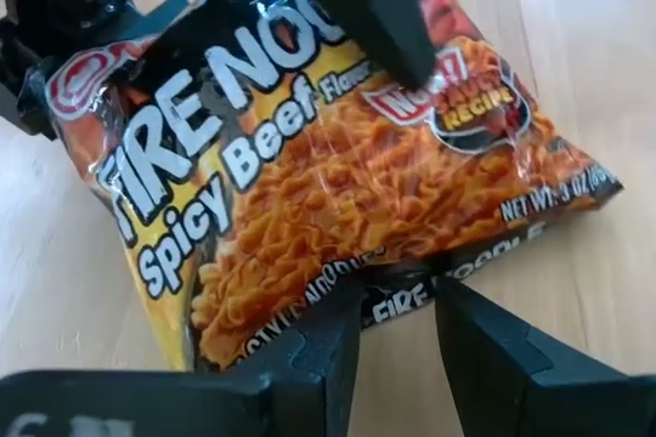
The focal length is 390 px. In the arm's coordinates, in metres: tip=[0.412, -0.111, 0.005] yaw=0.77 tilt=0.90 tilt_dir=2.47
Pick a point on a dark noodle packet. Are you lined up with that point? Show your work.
Dark noodle packet: at (331, 182)
Spot straight below the gripper: (395, 291)
Offset right in the picture ~ -0.012 m
Offset up in the picture ~ 0.015 m
Picture right, in the arm's axes = (cos(yaw), sin(yaw)) = (cos(0.77), sin(0.77)) = (0.718, 0.696)
Picture up, in the arm's axes = (-sin(yaw), cos(yaw)) = (-0.696, 0.718)
Move = offset right * picture right + offset up * picture up = -0.012 * (0.718, 0.696) + 0.015 * (-0.696, 0.718) = (-0.019, 0.002) m
New position = tip + move = (0.412, -0.111) + (-0.019, 0.002) = (0.393, -0.109) m
Length of the move = sqrt((-0.019)**2 + 0.002**2) = 0.019 m
Lined up (within 0.02 m)? 0.019 < 0.02, so yes
